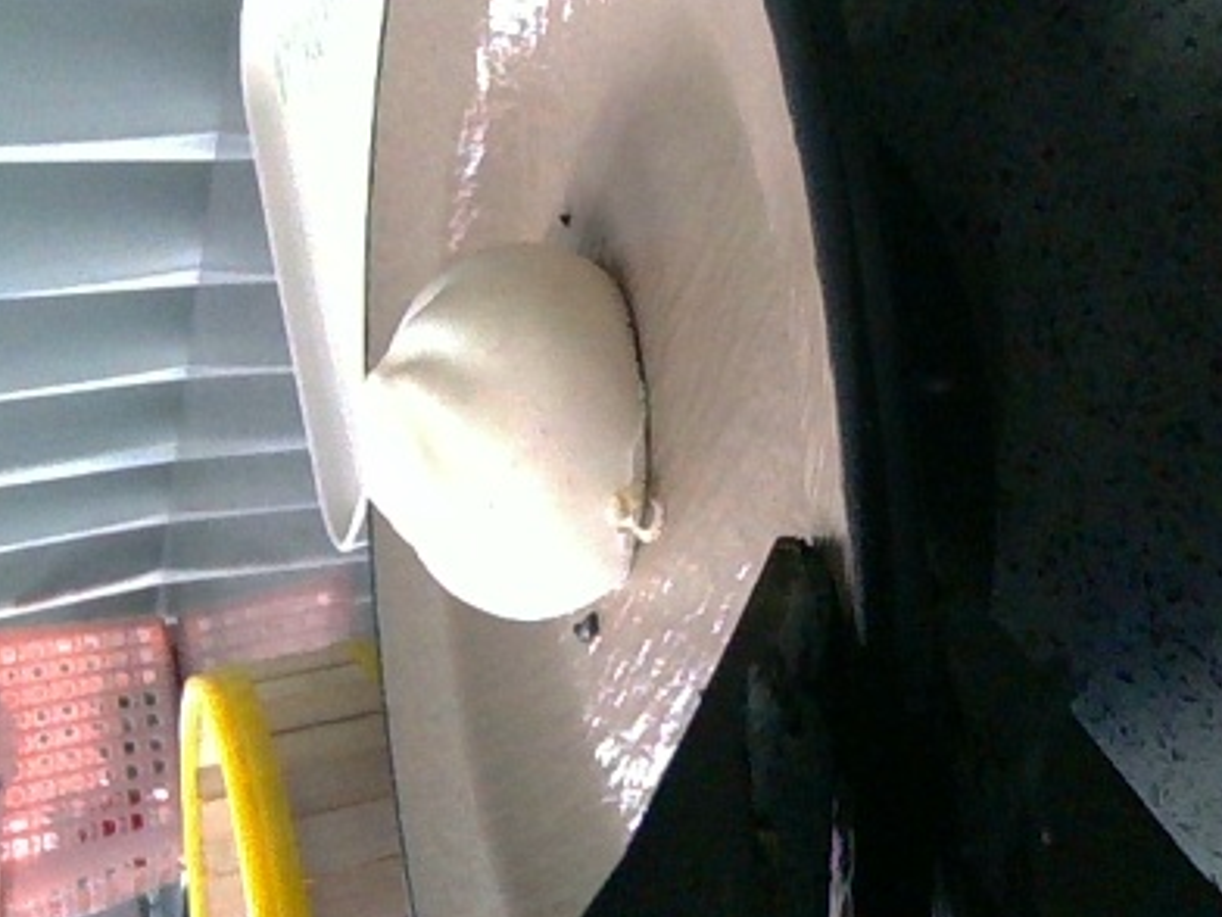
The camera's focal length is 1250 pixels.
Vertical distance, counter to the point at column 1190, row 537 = 0.0 cm
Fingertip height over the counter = 5.0 cm
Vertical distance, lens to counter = 10.7 cm
